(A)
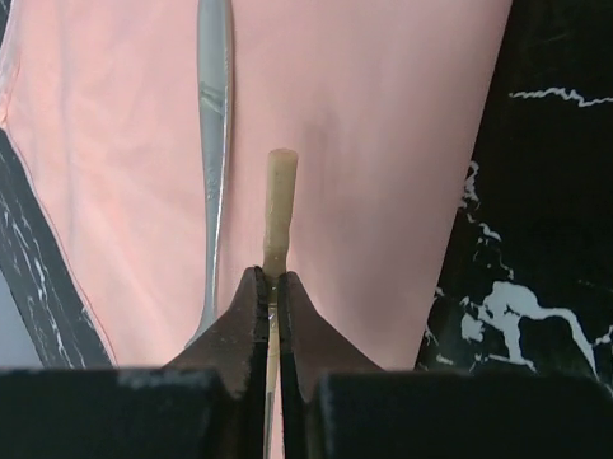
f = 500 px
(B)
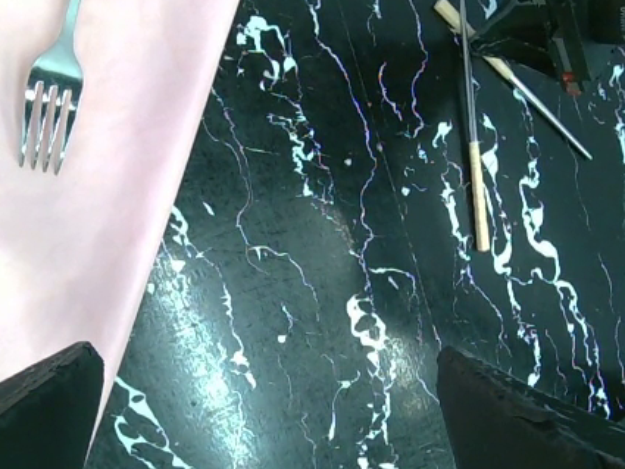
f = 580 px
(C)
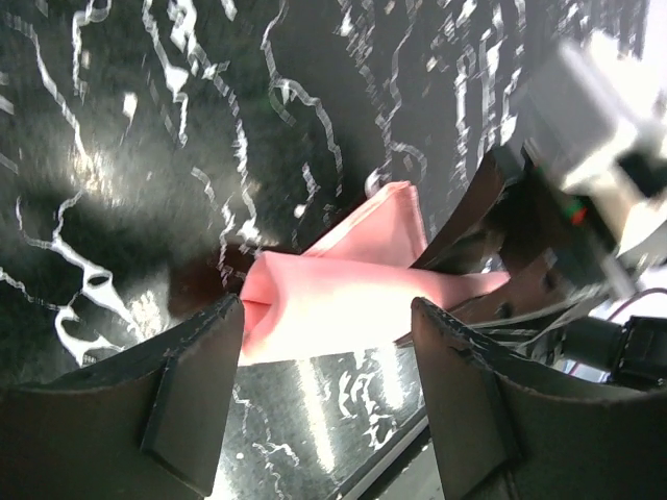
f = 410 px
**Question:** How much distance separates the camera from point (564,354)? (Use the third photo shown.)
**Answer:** It's about 51.3 cm away.

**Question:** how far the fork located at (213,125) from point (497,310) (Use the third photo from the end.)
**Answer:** I get 10.8 cm.

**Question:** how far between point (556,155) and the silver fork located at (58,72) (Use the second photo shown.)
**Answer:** About 37.3 cm.

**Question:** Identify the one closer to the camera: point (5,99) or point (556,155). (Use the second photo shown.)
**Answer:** Point (5,99).

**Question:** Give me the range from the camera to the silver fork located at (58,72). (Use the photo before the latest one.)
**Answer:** Roughly 30.4 cm from the viewpoint.

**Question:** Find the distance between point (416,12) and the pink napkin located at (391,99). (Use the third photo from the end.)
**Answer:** My estimate is 2.1 cm.

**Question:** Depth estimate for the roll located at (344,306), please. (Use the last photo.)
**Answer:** 18.4 cm.

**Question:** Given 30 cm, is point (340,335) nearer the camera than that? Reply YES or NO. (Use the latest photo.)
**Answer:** YES

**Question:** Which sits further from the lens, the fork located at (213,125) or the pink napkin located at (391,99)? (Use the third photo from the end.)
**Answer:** The fork lies farther out.

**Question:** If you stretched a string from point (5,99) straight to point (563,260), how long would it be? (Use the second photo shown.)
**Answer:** About 41.8 cm apart.

